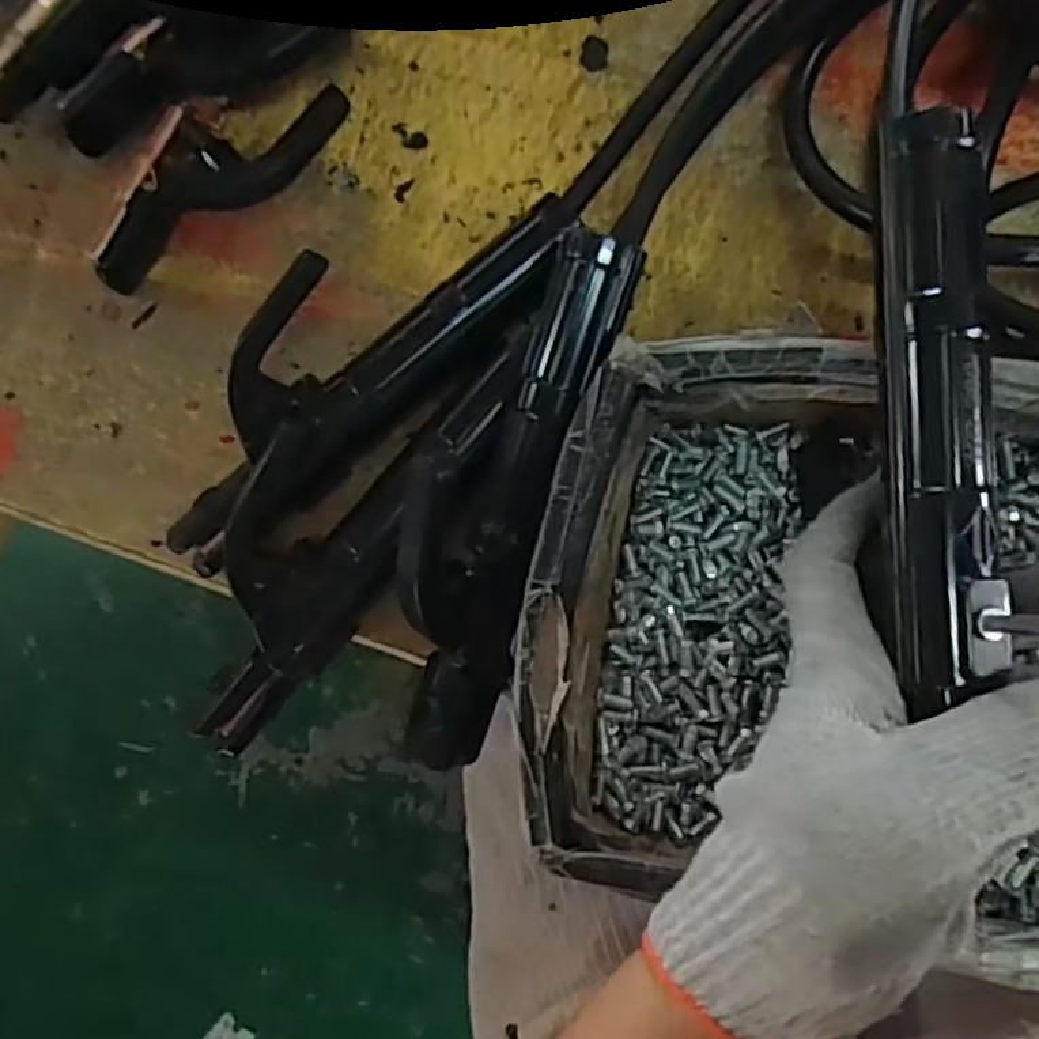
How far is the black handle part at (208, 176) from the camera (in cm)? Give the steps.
Opposite edges: (96, 264), (344, 94)
Real size ~ 12.1 cm
Apparent size = sqrt((344 - 96)**2 + (264 - 94)**2) = 301 px
Focal length ~ 880 px
Distance from the camera = focal length * real size / apparent size = 880 * 12.1 / 301 = 35.4 cm
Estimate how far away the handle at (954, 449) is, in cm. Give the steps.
Opposite edges: (920, 112), (957, 702)
Real size ~ 15.9 cm
Apparent size = sqrt((957 - 920)**2 + (702 - 112)**2) = 591 px
Distance from the camera = focal length * real size / apparent size = 880 * 15.9 / 591 = 23.7 cm
